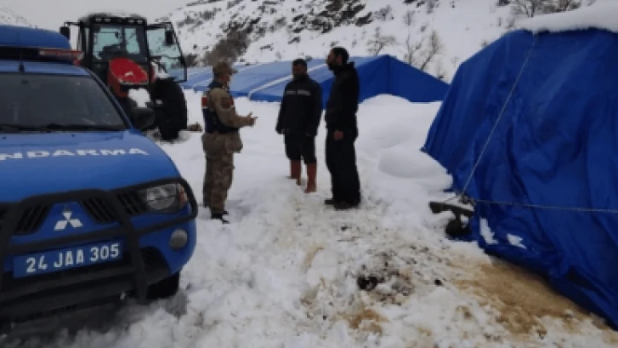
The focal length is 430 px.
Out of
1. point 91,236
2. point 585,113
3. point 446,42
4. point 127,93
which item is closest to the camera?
point 91,236

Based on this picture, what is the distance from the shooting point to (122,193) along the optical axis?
7.81ft

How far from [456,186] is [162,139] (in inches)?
230

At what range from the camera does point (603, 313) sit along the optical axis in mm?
3386

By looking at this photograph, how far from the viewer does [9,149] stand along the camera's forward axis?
2415mm

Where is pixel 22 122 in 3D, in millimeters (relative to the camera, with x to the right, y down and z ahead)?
(-2128, -379, 2890)

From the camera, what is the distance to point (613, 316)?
3340 millimetres

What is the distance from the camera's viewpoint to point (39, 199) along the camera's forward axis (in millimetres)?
2030

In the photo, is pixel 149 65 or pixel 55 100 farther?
pixel 149 65

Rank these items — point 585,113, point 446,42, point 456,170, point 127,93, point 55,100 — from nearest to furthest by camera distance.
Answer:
point 55,100 → point 585,113 → point 456,170 → point 127,93 → point 446,42

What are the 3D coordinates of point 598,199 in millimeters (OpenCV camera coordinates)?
(2222, 177, 3741)

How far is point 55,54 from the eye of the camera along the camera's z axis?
590 cm

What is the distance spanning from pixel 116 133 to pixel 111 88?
7.02 metres

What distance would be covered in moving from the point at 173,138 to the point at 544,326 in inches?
282

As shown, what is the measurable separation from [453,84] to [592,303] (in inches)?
128

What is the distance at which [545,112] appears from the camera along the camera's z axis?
13.7ft

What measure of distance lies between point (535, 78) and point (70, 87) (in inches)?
176

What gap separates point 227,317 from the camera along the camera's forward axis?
2.93 metres

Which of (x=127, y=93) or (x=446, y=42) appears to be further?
(x=446, y=42)

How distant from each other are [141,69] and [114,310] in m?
7.95

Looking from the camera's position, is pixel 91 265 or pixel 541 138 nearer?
pixel 91 265

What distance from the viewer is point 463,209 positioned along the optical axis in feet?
14.8

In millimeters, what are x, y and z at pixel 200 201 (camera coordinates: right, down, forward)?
(-1378, 335, 5253)
